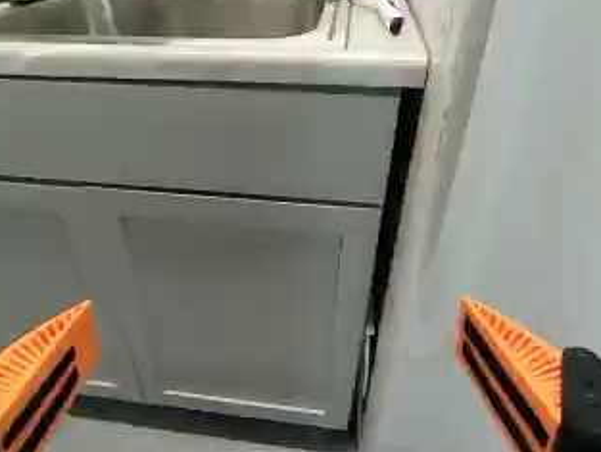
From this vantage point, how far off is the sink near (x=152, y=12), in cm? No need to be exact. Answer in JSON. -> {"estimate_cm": 93}
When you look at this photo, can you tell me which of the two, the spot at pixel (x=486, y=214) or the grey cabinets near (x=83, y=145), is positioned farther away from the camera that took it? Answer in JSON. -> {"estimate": "grey cabinets near (x=83, y=145)"}
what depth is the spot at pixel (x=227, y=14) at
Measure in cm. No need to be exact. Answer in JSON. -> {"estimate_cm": 91}
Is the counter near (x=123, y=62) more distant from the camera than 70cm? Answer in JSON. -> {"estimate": false}
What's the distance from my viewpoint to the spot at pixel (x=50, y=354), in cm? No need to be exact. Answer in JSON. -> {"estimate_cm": 14}
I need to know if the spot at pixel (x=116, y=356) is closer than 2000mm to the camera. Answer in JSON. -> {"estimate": true}
